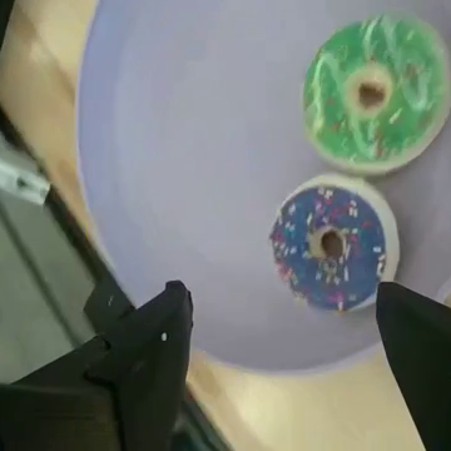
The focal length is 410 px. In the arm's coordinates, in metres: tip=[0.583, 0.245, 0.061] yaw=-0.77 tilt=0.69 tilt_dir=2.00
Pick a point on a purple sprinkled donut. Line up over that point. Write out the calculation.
Purple sprinkled donut: at (328, 246)
Going straight down, the gripper lands at: (350, 268)
Offset right in the image ≈ -0.008 m
Offset up in the image ≈ 0.007 m
Image right, in the arm's axes = (cos(yaw), sin(yaw)) = (cos(-0.77), sin(-0.77)) = (0.718, -0.696)
Image up, in the arm's axes = (-sin(yaw), cos(yaw)) = (0.696, 0.718)
Move = offset right × image right + offset up × image up = -0.008 × (0.718, -0.696) + 0.007 × (0.696, 0.718) = (-0.001, 0.011) m
New position = tip + move = (0.583, 0.245) + (-0.001, 0.011) = (0.582, 0.256) m
Length of the move = √((-0.001)² + 0.011²) = 0.011 m
Lined up before moving (within 0.02 m)? 0.011 < 0.02, so yes
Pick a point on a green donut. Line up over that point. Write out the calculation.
Green donut: at (377, 92)
Going straight down, the gripper lands at: (350, 268)
Offset right in the image ≈ 0.007 m
Offset up in the image ≈ 0.059 m
Image right, in the arm's axes = (cos(yaw), sin(yaw)) = (cos(-0.77), sin(-0.77)) = (0.718, -0.696)
Image up, in the arm's axes = (-sin(yaw), cos(yaw)) = (0.696, 0.718)
Move = offset right × image right + offset up × image up = 0.007 × (0.718, -0.696) + 0.059 × (0.696, 0.718) = (0.046, 0.037) m
New position = tip + move = (0.583, 0.245) + (0.046, 0.037) = (0.629, 0.282) m
Length of the move = √(0.046² + 0.037²) = 0.059 m
Lined up before moving (within 0.02 m)? 0.059 ≥ 0.02, so no
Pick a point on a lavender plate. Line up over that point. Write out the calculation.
Lavender plate: at (183, 214)
Going straight down, the gripper lands at: (350, 268)
Offset right in the image ≈ -0.087 m
Offset up in the image ≈ 0.013 m
Image right, in the arm's axes = (cos(yaw), sin(yaw)) = (cos(-0.77), sin(-0.77)) = (0.718, -0.696)
Image up, in the arm's axes = (-sin(yaw), cos(yaw)) = (0.696, 0.718)
Move = offset right × image right + offset up × image up = -0.087 × (0.718, -0.696) + 0.013 × (0.696, 0.718) = (-0.053, 0.070) m
New position = tip + move = (0.583, 0.245) + (-0.053, 0.070) = (0.530, 0.315) m
Length of the move = √((-0.053)² + 0.070²) = 0.088 m
Lined up before moving (within 0.02 m)? 0.088 ≥ 0.02, so no
